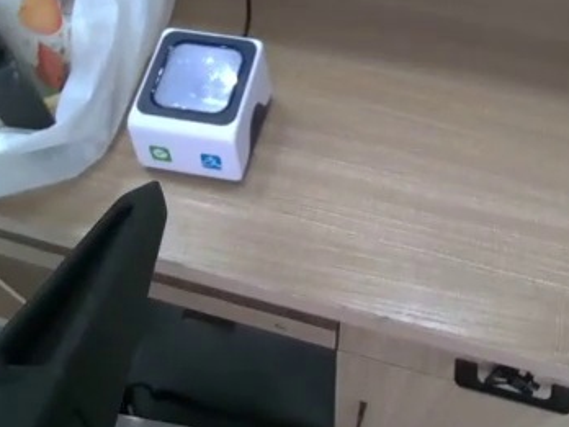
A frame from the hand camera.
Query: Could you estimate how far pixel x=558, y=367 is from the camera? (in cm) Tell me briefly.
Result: Estimated at 39.4 centimetres.
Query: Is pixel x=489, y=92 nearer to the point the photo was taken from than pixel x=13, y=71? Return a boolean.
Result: false
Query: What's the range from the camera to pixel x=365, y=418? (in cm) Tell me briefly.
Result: Roughly 82.0 centimetres.
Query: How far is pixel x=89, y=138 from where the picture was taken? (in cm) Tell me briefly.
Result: 47.1 centimetres from the camera.
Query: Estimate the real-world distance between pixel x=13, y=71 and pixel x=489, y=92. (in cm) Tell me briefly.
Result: ~42.6 centimetres
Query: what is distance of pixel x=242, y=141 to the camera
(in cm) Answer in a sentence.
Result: Pixel x=242, y=141 sits about 45.9 centimetres away.
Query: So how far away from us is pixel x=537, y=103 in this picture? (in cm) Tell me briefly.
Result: Roughly 51.8 centimetres.
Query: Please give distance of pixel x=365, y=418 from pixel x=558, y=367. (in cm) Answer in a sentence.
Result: My estimate is 47.8 centimetres.
